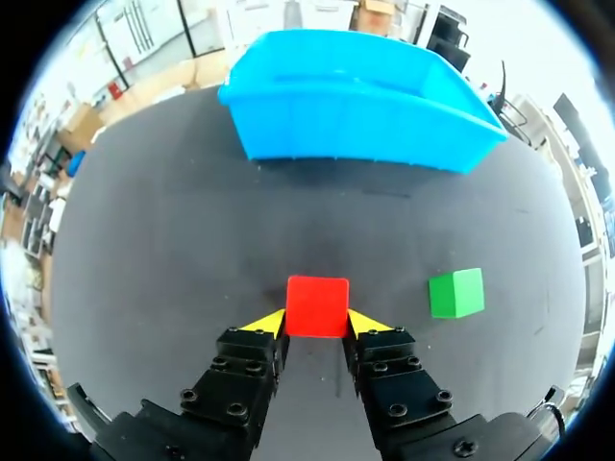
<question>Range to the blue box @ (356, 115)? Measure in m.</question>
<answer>0.114 metres.</answer>
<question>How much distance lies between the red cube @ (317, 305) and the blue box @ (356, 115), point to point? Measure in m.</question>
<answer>0.117 metres.</answer>
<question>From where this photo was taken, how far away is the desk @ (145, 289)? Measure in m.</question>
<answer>0.116 metres.</answer>
